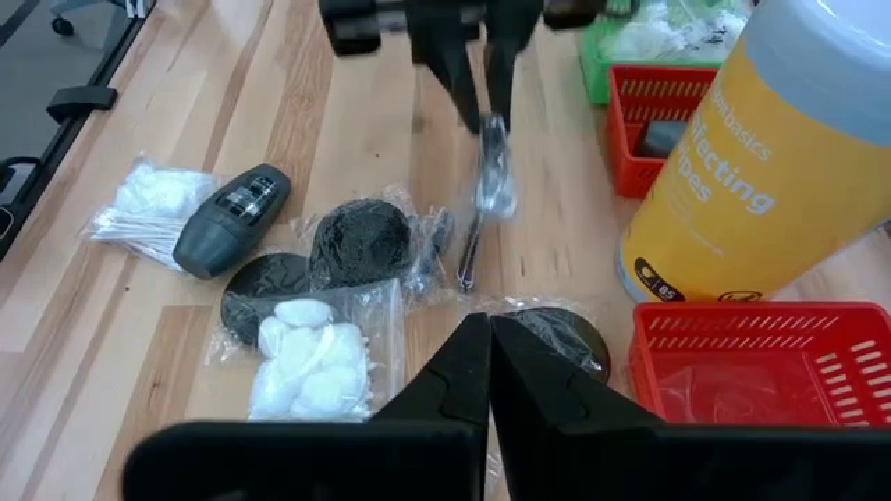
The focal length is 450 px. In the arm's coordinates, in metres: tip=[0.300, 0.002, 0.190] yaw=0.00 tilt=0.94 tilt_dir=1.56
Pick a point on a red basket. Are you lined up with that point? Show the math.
Red basket: pixel (759, 369)
Where the gripper would land if lowered vertically: (463, 462)
Gap right in the picture ≈ 0.204 m
Gap up in the picture ≈ 0.057 m
Picture right, in the arm's axes = (cos(yaw), sin(yaw)) = (cos(0.00), sin(0.00)) = (1.000, 0.000)
Picture up, in the arm's axes = (-sin(yaw), cos(yaw)) = (0.000, 1.000)
Move = gap right × picture right + gap up × picture up = 0.204 × (1.000, 0.000) + 0.057 × (0.000, 1.000) = (0.204, 0.057) m
Goal = tip + move = (0.300, 0.002) + (0.204, 0.057) = (0.504, 0.059) m
Distance to move = √(0.204² + 0.057²) = 0.212 m
Lined up (within 0.02 m)? 0.212 ≥ 0.02, so no
